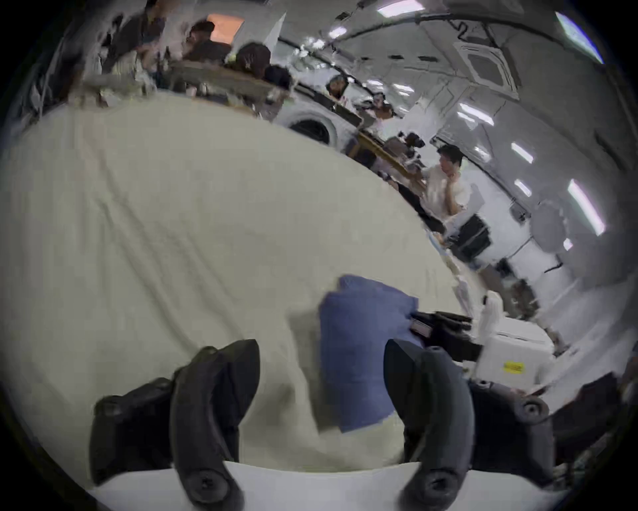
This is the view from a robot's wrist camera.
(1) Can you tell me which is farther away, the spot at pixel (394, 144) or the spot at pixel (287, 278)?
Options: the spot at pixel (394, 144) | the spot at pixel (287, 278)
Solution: the spot at pixel (394, 144)
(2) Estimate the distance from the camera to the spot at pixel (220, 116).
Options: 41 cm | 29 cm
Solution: 41 cm
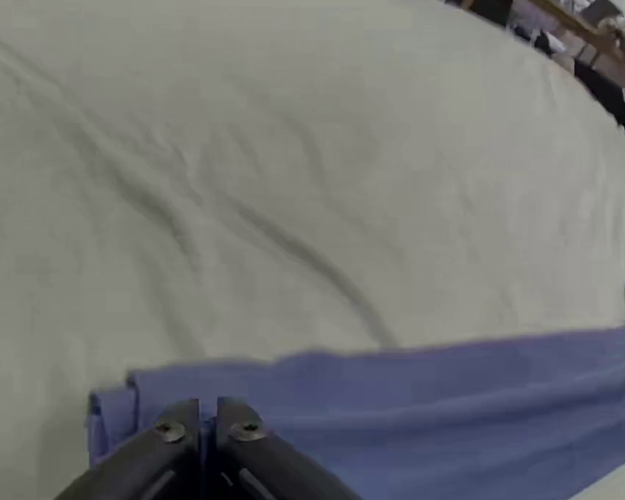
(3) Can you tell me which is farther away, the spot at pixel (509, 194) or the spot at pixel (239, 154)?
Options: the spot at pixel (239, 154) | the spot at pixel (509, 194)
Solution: the spot at pixel (509, 194)
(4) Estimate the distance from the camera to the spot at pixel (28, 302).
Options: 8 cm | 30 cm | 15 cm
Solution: 15 cm
